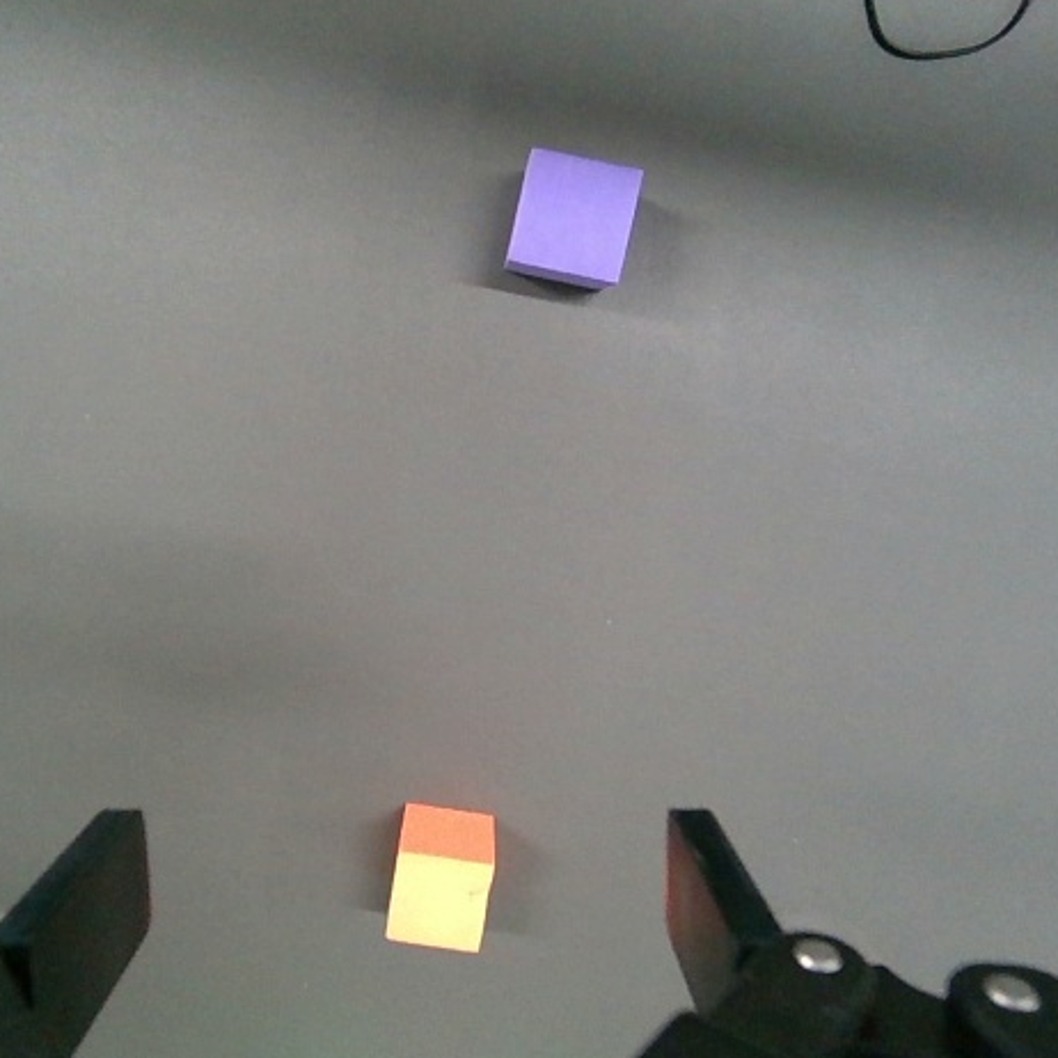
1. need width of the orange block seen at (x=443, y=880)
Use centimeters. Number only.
6.4
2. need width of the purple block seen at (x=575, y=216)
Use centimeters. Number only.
6.5
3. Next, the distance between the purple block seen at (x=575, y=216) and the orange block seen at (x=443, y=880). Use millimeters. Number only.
403
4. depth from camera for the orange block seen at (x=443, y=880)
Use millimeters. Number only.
552
